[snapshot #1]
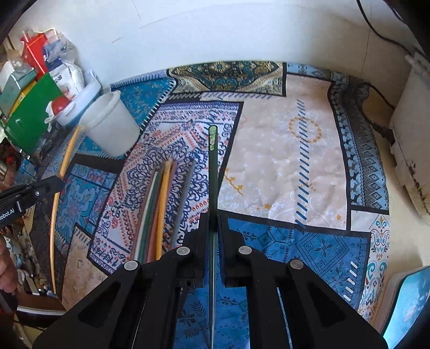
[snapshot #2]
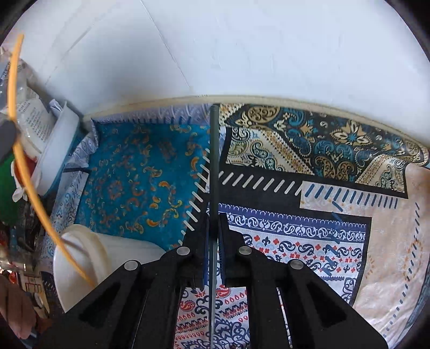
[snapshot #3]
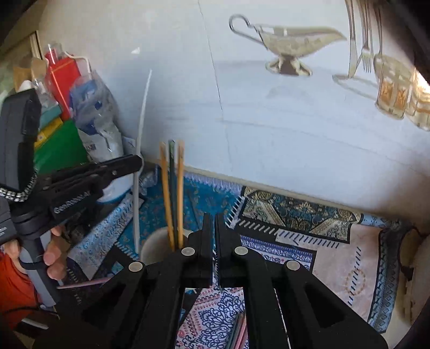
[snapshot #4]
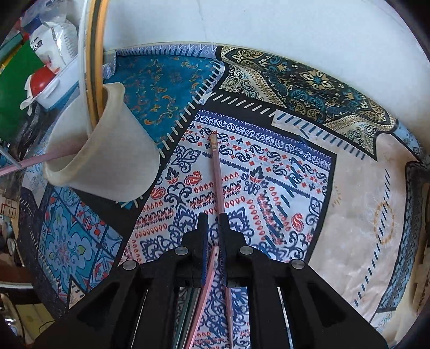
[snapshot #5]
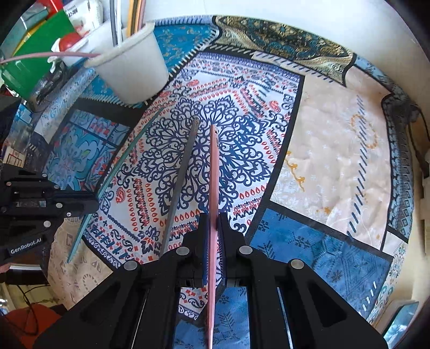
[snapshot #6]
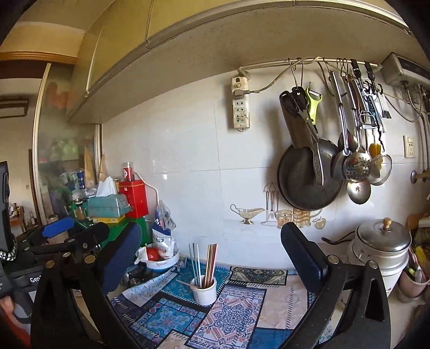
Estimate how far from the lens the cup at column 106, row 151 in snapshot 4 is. about 0.095 m
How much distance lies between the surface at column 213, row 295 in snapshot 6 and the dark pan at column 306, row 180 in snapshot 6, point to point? about 0.505 m
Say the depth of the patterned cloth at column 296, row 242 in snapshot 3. about 0.263 m
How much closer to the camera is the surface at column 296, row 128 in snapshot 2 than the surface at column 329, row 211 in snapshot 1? 0.040 m
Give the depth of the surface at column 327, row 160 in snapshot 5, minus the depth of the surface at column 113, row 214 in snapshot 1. -0.078 m
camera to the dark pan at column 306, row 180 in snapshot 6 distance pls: about 0.440 m
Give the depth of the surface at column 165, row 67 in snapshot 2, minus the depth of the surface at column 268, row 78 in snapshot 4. -0.055 m
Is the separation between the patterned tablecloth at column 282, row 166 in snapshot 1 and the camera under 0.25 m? yep
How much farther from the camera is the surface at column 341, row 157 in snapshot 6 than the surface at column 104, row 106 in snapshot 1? 0.132 m
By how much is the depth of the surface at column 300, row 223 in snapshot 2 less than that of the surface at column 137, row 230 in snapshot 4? 0.027 m
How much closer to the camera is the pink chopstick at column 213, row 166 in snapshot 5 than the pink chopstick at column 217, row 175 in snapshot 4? 0.023 m
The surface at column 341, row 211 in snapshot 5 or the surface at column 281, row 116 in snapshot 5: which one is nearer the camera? the surface at column 341, row 211 in snapshot 5
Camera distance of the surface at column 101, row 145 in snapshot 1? about 0.243 m
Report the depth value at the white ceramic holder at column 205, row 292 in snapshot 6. about 0.465 m
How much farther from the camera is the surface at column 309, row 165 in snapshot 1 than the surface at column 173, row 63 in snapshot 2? 0.064 m
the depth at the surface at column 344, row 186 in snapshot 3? about 0.213 m
